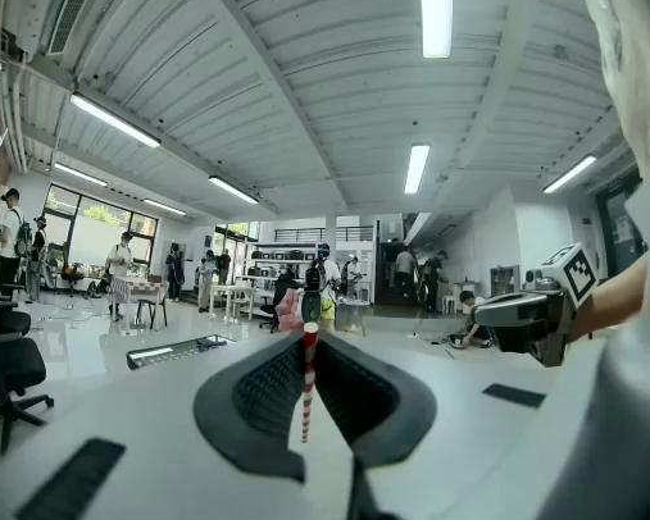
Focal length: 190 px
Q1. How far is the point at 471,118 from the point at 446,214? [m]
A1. about 3.54 metres

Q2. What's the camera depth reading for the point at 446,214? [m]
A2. about 4.78 metres

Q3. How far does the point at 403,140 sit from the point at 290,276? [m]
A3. about 3.29 metres

